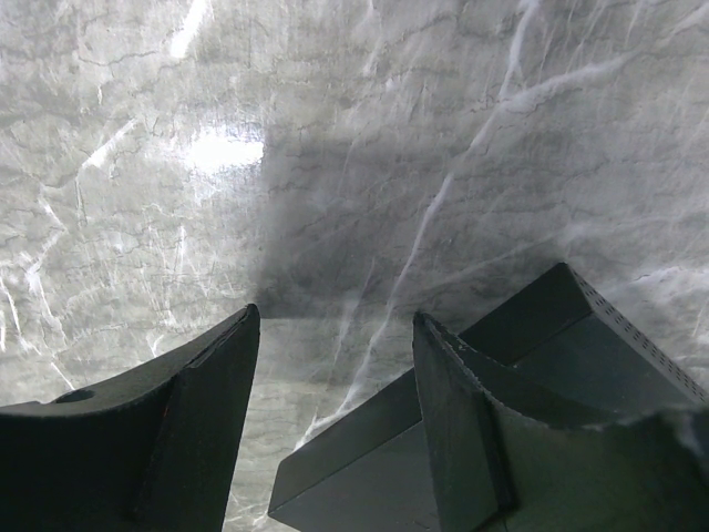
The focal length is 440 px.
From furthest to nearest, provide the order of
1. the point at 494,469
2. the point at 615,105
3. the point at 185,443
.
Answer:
1. the point at 615,105
2. the point at 185,443
3. the point at 494,469

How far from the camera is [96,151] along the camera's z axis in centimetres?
12.5

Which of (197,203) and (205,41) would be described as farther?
(197,203)

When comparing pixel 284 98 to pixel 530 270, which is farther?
pixel 530 270

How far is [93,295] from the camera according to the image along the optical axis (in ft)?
0.514

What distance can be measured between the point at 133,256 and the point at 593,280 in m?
0.151

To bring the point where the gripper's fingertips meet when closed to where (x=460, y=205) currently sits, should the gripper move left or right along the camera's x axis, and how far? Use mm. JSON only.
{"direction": "right", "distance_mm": 37}

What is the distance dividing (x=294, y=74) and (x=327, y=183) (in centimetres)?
3.0

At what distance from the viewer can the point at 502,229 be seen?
0.129 m

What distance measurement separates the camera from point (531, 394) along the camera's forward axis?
0.081 meters

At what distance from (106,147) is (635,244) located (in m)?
0.158

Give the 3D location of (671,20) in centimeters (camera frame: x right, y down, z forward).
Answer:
(7.2, -5.6, 9.7)

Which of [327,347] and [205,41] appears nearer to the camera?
[205,41]

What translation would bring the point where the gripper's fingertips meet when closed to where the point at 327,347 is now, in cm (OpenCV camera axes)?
(-0.4, 1.2, 1.3)

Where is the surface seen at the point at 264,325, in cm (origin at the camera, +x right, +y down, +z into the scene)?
(-3.2, 2.1, 15.8)

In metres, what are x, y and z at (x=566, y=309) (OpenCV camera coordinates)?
(0.059, 0.011, 0.120)

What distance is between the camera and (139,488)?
0.228 ft

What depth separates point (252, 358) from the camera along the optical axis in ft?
0.458

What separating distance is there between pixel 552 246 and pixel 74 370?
0.630 ft

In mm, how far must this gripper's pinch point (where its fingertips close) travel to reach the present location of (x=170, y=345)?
69

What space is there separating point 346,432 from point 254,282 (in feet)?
0.248

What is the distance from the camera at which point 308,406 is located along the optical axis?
182mm

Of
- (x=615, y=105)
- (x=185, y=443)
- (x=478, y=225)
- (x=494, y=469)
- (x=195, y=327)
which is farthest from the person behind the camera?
(x=195, y=327)

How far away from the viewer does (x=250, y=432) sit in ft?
0.645

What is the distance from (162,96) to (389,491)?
0.159 metres

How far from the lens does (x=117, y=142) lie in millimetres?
123

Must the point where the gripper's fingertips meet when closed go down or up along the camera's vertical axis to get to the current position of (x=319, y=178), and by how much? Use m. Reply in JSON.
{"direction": "up", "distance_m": 0.043}
